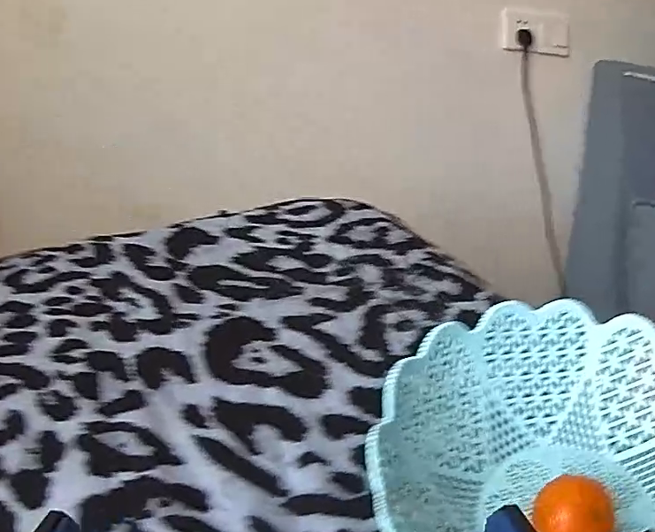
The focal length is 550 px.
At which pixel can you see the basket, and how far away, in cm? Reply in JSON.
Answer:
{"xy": [581, 391], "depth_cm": 28.0}

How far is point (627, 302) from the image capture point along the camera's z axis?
109.2 cm

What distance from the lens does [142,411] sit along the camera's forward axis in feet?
0.92

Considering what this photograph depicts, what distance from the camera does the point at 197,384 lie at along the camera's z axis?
302 mm

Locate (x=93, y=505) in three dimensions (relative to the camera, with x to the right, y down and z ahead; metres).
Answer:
(-0.111, 0.111, 0.223)

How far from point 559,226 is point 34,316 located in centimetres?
118.1

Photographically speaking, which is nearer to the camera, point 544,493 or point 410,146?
point 544,493

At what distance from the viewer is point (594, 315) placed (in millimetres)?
1193

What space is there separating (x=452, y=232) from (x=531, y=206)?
0.702ft

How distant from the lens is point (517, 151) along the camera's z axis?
112.9 cm

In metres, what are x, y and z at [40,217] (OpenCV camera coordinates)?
(-0.524, -0.107, 0.907)

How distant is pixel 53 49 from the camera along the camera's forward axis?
0.80 m

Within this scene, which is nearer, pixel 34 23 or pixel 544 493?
pixel 544 493

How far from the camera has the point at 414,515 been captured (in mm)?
200

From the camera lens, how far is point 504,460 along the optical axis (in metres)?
0.26

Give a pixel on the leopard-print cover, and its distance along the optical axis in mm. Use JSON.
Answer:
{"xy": [112, 399], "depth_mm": 288}

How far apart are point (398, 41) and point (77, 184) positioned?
2.117 ft

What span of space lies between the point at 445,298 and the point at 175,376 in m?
0.20

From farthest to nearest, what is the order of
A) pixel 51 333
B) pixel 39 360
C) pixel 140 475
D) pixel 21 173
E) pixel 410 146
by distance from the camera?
pixel 410 146, pixel 21 173, pixel 51 333, pixel 39 360, pixel 140 475
